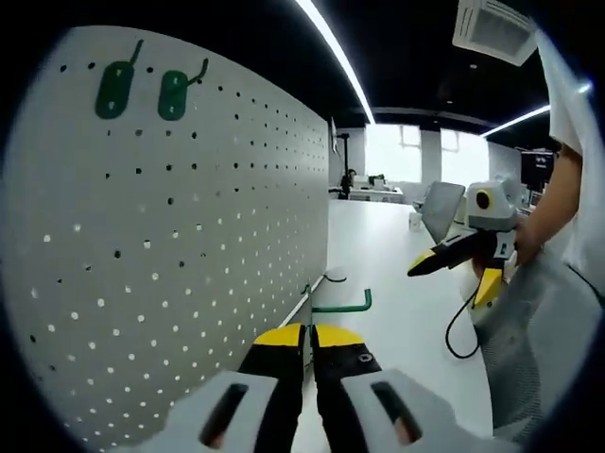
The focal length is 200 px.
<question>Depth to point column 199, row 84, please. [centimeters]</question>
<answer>12.0</answer>
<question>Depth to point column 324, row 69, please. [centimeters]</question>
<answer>254.0</answer>
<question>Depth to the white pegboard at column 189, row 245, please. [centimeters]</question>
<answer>14.6</answer>
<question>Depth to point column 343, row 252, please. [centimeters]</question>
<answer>64.7</answer>
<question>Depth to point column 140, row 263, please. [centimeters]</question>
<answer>10.4</answer>
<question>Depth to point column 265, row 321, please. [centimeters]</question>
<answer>26.4</answer>
